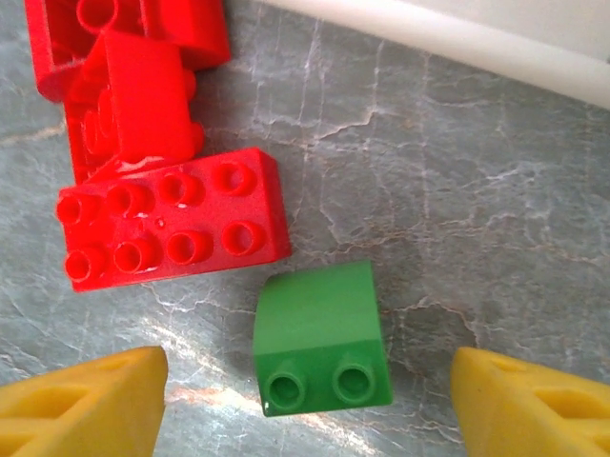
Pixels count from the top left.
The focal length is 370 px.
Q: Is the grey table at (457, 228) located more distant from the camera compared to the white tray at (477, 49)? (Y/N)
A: Y
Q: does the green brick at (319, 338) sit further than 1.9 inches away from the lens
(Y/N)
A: Y
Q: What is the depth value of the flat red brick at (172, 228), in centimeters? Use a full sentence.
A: Relative to the camera, the flat red brick at (172, 228) sits at a depth of 10.3 centimeters.
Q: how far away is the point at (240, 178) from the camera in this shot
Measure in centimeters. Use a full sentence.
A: From the lens, the point at (240, 178) is about 10.2 centimeters away.
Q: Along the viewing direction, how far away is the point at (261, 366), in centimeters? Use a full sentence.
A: Measured from the camera, the point at (261, 366) is 8.8 centimeters away.
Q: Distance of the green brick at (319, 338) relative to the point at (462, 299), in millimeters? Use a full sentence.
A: The distance of the point at (462, 299) from the green brick at (319, 338) is about 48 millimeters.
